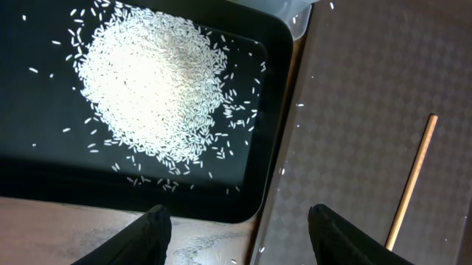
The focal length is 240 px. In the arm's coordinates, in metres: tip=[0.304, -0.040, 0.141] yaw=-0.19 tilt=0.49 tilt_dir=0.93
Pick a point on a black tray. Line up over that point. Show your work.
Black tray: at (53, 172)
Spot straight below the gripper: (202, 163)
Offset right in the image ≈ -0.134 m
Offset up in the image ≈ -0.006 m
Image right, in the arm's axes = (cos(yaw), sin(yaw)) = (cos(-0.19), sin(-0.19)) = (0.982, -0.189)
Image up, in the arm's axes = (-sin(yaw), cos(yaw)) = (0.189, 0.982)
Move = offset right × image right + offset up × image up = -0.134 × (0.982, -0.189) + (-0.006) × (0.189, 0.982) = (-0.133, 0.019) m
New position = tip + move = (0.304, -0.040) + (-0.133, 0.019) = (0.171, -0.021) m
Distance to move = √((-0.133)² + 0.019²) = 0.134 m
Already lined up (within 0.02 m)? 0.134 ≥ 0.02, so no
